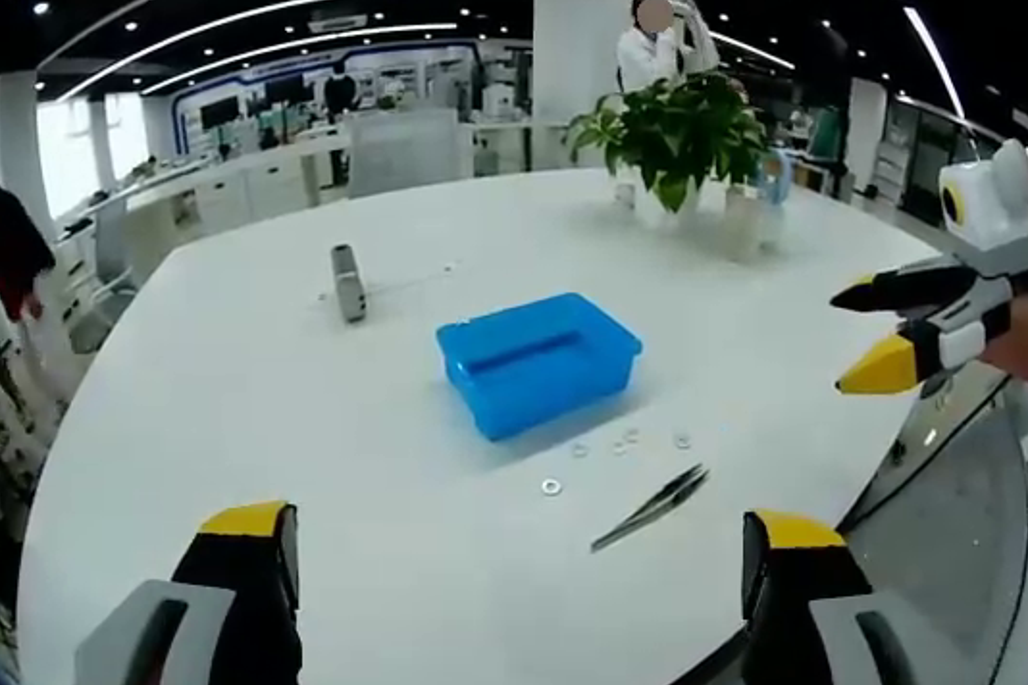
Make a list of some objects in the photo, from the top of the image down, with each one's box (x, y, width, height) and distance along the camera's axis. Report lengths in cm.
- green potted plant: [568, 71, 198, 143], 61.0 cm
- gray metal object: [331, 244, 35, 79], 47.6 cm
- blue plastic box: [437, 292, 206, 149], 42.4 cm
- metal tweezers: [591, 464, 119, 88], 29.6 cm

